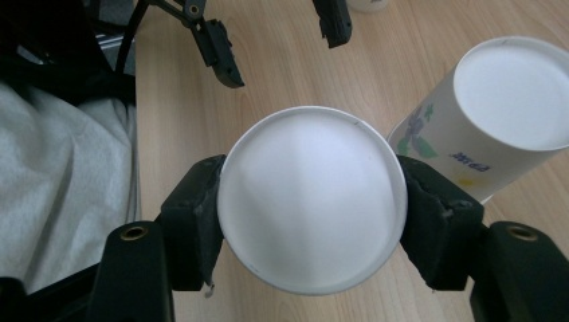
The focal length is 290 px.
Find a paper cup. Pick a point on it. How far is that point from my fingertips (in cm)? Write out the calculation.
Where the fingertips would meet: at (306, 177), depth ≈ 11.2 cm
Paper cup: at (485, 129), depth ≈ 11.7 cm
Ahead = object depth - fingertip depth = 11.7 - 11.2 = 0.5 cm
Right of the fingertips ≈ 7.3 cm
Down from the fingertips ≈ -1.9 cm
Distance = sqrt(ahead^2 + right^2 + down^2) = sqrt(0.5^2 + 7.3^2 + (-1.9)^2) = 7.6 cm
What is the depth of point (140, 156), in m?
0.320
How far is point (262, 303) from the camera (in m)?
0.260
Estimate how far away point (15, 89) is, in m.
0.298
